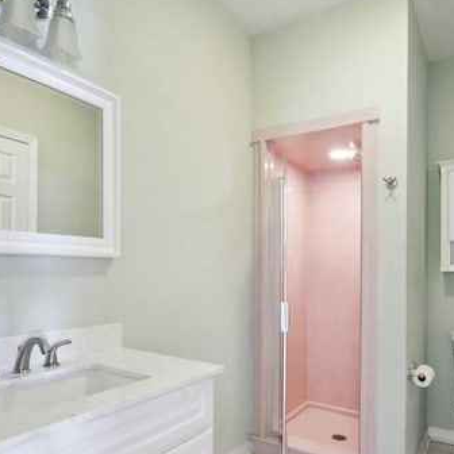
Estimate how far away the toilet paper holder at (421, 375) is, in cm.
211.1
